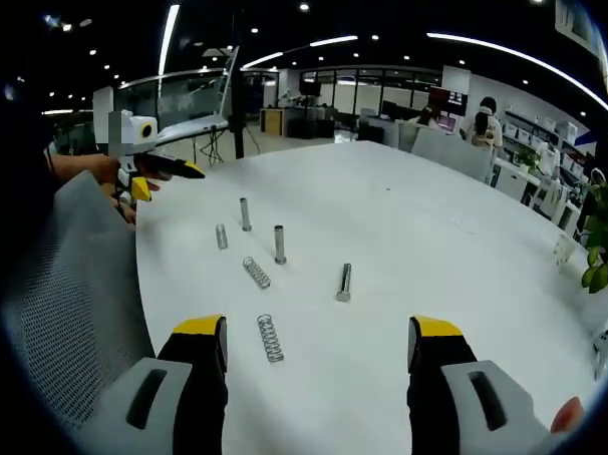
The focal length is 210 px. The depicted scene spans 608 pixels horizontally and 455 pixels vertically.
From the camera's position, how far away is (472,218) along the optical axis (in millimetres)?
429

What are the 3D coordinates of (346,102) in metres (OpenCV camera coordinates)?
(1.090, -3.269, 4.807)

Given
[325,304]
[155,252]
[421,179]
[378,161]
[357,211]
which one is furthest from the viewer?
[378,161]

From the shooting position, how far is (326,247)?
1.074 feet

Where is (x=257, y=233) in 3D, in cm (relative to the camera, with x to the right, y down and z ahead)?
(-7.8, 0.9, 35.3)

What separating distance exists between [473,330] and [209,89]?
5.743m

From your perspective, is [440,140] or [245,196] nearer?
[245,196]

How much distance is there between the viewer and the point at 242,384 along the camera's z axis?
151 millimetres

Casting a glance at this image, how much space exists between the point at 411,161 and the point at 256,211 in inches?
31.13

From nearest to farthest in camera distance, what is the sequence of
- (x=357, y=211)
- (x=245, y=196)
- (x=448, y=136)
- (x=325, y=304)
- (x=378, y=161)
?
(x=325, y=304) < (x=357, y=211) < (x=245, y=196) < (x=378, y=161) < (x=448, y=136)

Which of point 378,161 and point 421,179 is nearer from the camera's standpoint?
point 421,179

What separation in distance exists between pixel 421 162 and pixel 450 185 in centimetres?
28.8

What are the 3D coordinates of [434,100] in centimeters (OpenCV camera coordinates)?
(198.3, -195.8, 237.6)

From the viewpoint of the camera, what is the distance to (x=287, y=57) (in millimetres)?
4492

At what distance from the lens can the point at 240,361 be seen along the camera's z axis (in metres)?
0.171

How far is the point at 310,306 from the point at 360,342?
0.235ft

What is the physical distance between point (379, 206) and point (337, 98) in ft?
18.429

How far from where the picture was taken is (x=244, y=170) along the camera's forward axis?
2.065ft

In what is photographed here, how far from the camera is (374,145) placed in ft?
3.548

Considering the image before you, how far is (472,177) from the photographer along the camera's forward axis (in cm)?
80.0

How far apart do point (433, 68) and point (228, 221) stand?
5471mm

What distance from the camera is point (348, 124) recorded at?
16.460ft

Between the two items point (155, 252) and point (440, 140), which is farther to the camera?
point (440, 140)
